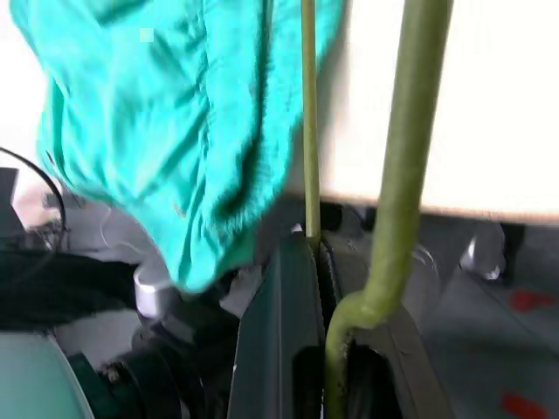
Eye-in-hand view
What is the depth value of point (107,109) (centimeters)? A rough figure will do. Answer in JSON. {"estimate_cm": 17}
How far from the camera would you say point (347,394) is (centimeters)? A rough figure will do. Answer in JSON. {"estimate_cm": 6}
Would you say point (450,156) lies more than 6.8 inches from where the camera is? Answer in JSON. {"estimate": false}
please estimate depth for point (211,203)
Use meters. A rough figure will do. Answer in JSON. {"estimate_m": 0.12}
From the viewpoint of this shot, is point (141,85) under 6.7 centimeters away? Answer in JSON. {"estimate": false}
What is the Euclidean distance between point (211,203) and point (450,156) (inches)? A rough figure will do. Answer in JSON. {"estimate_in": 3}
